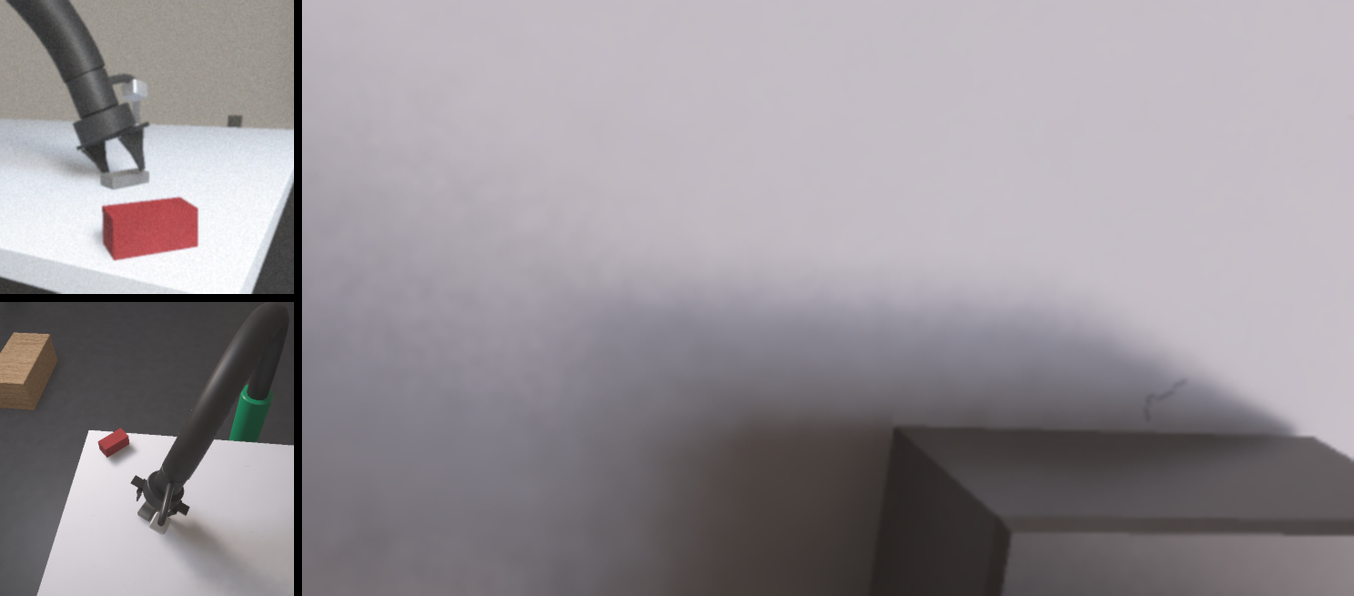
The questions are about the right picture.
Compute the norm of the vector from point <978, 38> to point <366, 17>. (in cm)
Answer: Approximately 3.6 cm
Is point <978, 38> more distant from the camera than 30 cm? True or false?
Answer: False
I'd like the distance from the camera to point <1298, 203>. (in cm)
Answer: Approximately 13.4 cm
